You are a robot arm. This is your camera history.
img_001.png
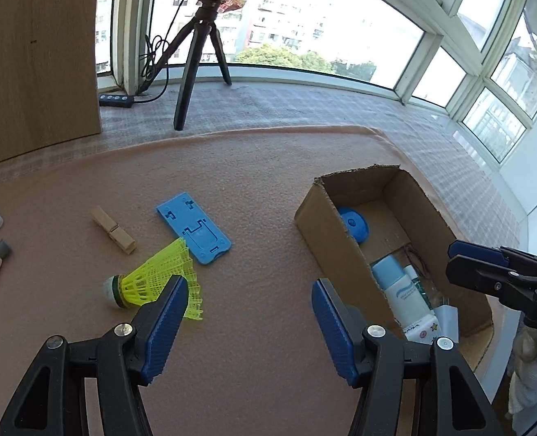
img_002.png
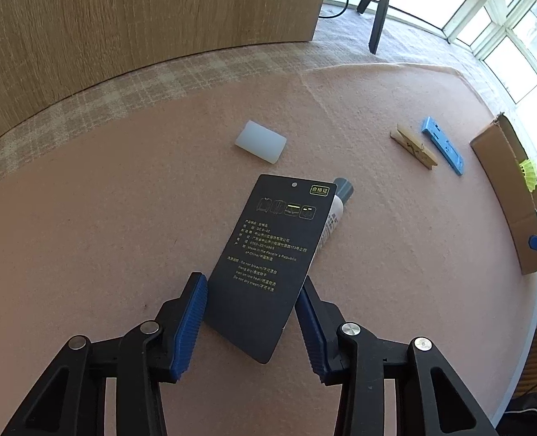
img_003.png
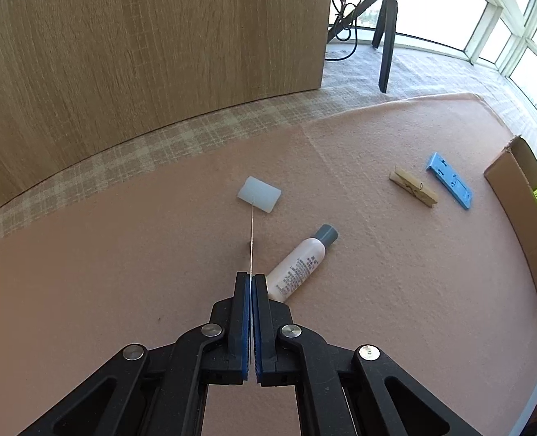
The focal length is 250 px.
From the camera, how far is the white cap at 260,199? 0.192 m
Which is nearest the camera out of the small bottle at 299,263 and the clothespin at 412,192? the small bottle
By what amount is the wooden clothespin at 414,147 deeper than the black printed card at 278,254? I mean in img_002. 0.088 m
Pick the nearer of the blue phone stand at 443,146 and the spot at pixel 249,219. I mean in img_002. the spot at pixel 249,219
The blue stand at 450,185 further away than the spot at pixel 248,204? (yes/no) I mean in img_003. yes
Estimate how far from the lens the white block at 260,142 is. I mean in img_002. 0.152 m
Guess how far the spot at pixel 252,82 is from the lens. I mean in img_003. 0.236 m
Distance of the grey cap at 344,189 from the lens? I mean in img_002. 0.154 m
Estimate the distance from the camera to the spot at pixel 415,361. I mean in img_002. 0.059 m
